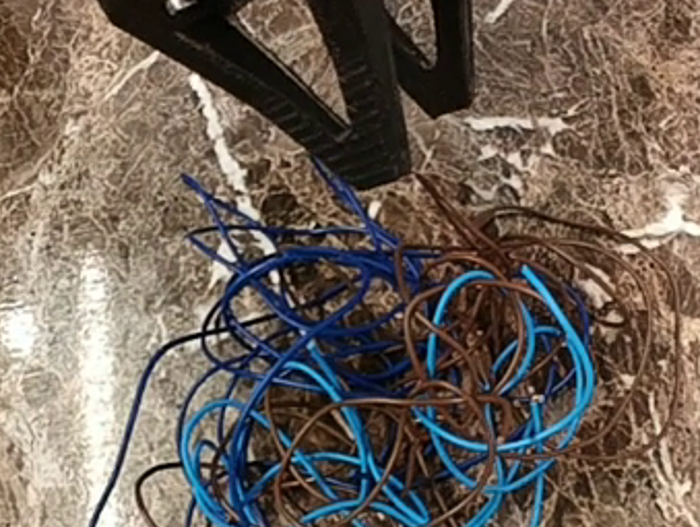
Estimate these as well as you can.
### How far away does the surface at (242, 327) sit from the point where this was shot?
About 23.7 cm

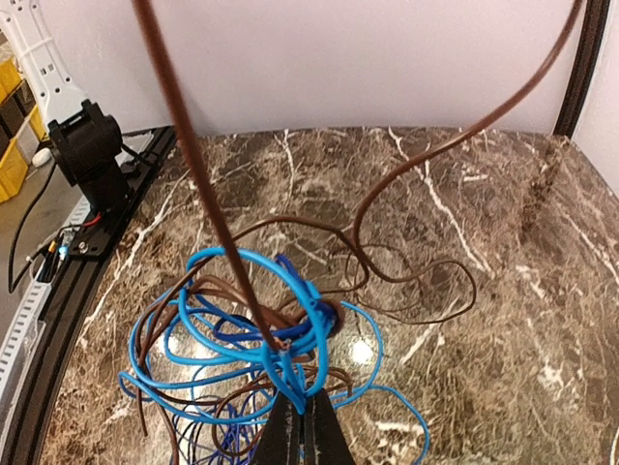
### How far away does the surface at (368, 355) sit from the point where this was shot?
About 25.5 cm

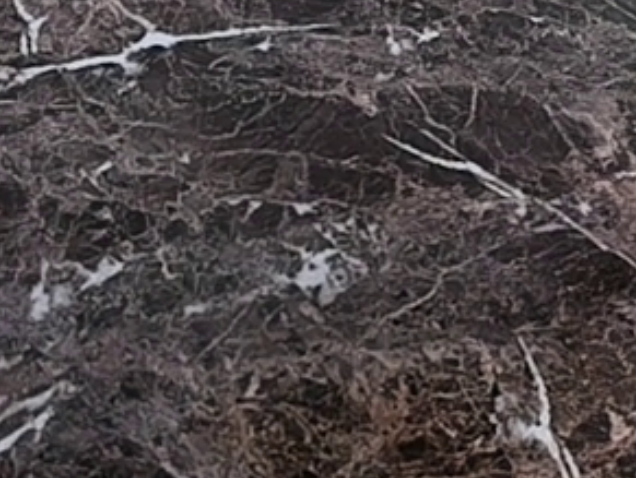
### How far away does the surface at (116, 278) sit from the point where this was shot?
About 29.9 cm

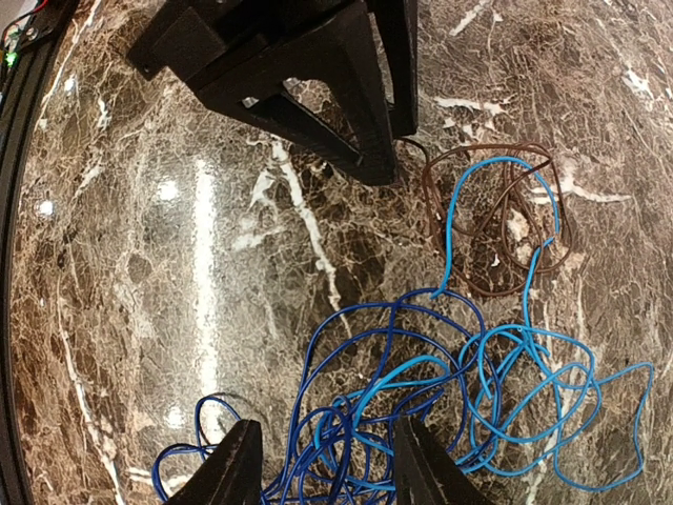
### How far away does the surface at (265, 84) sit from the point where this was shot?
About 10.3 cm

